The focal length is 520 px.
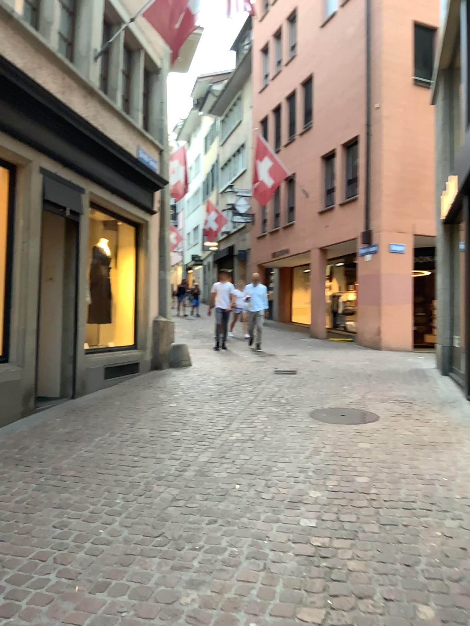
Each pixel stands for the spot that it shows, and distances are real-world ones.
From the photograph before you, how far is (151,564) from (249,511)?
0.77m

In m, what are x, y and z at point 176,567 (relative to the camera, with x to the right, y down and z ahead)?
(-0.27, 1.23, 2.46)

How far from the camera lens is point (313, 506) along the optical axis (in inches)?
123

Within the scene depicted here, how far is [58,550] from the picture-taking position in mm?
2617

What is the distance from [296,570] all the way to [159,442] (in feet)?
7.39

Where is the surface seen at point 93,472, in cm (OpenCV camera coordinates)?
(-100, 118, 372)

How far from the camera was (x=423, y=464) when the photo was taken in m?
3.79

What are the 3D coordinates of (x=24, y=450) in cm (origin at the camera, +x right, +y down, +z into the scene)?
(-167, 115, 417)

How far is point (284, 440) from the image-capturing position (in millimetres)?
4508

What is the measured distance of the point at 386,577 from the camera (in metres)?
2.35

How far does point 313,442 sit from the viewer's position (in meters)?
4.41

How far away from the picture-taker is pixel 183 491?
3391 millimetres

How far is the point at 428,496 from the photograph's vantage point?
322cm

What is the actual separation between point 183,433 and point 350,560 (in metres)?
2.49

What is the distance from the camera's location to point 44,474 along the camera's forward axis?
144 inches
